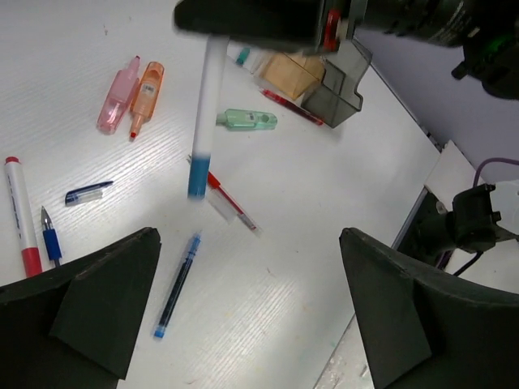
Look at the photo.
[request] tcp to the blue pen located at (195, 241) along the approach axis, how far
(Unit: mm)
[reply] Approximately 112 millimeters.
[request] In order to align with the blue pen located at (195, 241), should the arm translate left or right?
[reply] Left.
